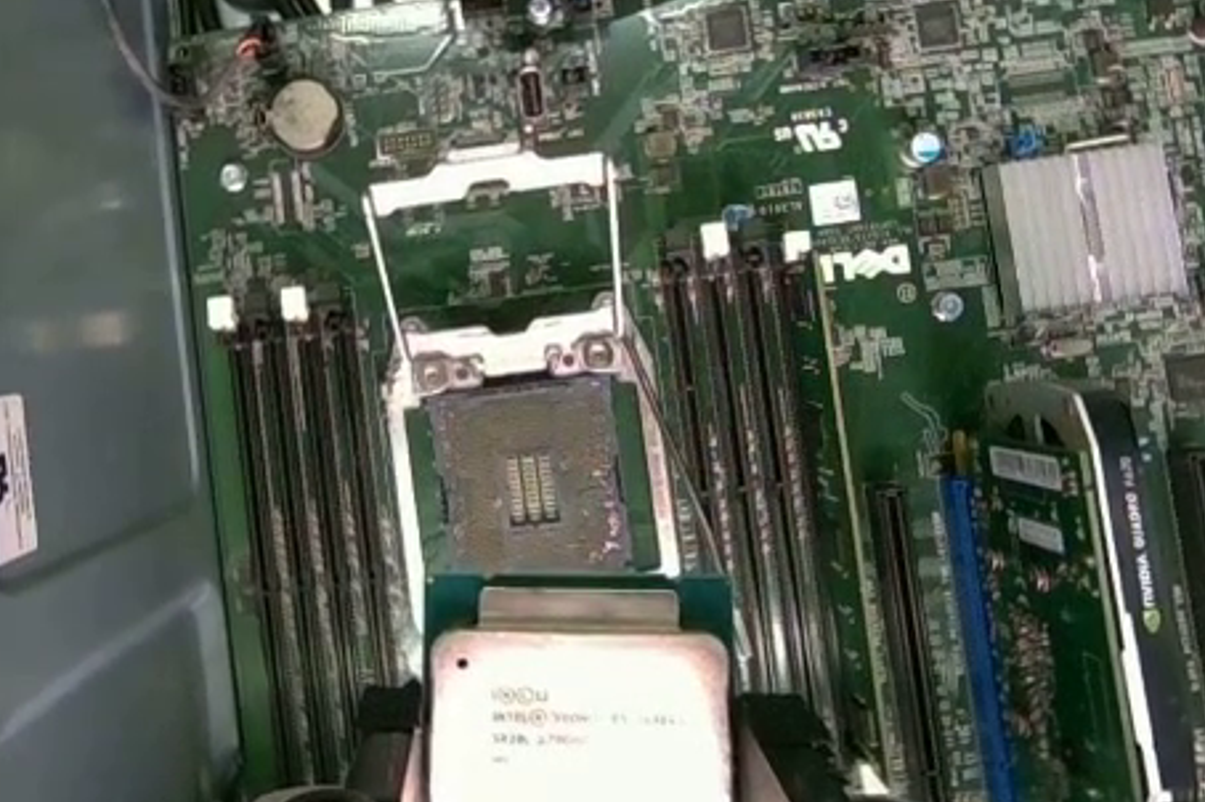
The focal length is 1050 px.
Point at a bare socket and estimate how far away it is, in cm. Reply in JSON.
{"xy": [532, 484], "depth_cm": 29.3}
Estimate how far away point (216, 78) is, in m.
0.304
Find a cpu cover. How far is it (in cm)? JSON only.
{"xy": [489, 219], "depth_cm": 30.1}
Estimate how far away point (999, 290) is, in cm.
28.9
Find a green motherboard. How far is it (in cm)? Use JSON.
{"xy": [863, 423], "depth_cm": 29.0}
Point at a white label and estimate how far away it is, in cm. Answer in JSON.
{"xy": [3, 484], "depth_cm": 19.2}
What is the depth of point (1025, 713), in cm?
25.8
